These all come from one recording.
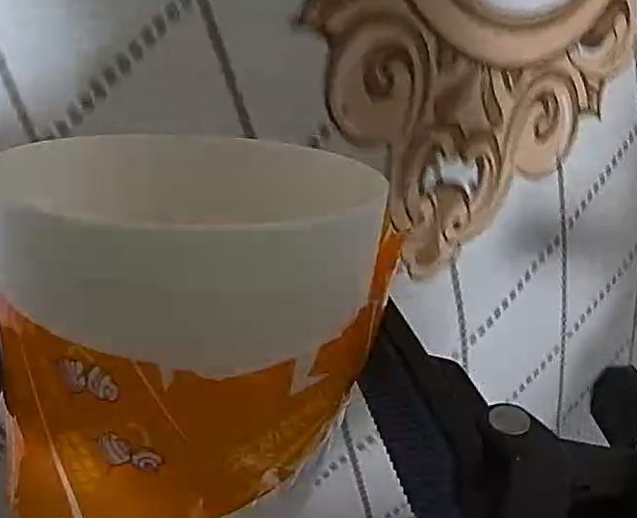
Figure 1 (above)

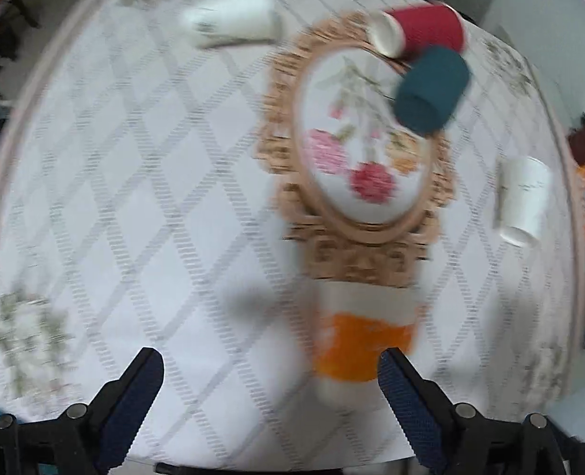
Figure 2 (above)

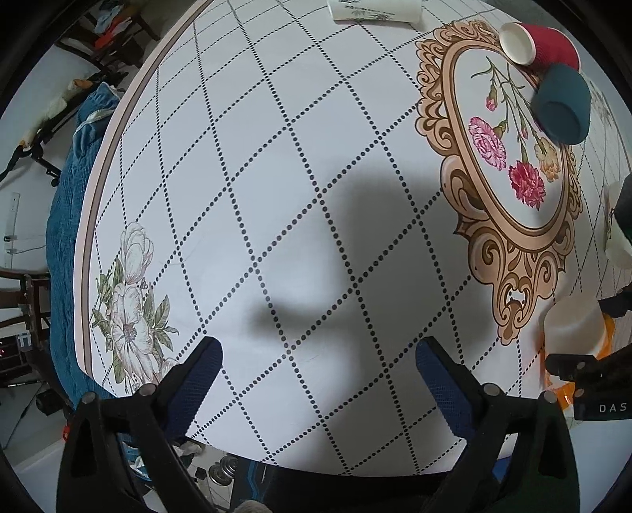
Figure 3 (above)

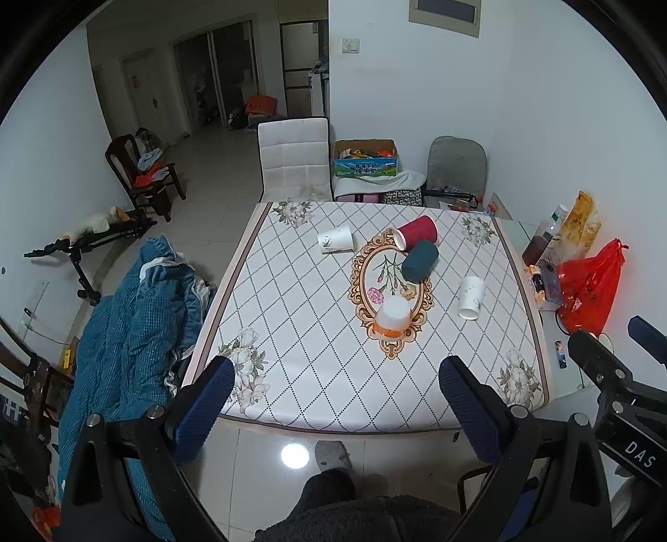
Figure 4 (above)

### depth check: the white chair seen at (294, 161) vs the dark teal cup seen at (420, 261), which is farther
white chair

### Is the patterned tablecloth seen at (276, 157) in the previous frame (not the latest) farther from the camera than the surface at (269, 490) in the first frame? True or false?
true

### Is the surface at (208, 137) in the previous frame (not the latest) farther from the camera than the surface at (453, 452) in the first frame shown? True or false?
true

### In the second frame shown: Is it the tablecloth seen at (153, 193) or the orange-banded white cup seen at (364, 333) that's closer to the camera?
orange-banded white cup

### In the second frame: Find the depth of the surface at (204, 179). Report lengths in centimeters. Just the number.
25.9

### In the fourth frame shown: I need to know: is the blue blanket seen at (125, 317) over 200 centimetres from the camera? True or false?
false

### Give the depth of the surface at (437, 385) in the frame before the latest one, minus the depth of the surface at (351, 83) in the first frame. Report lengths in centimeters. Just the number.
-11.6

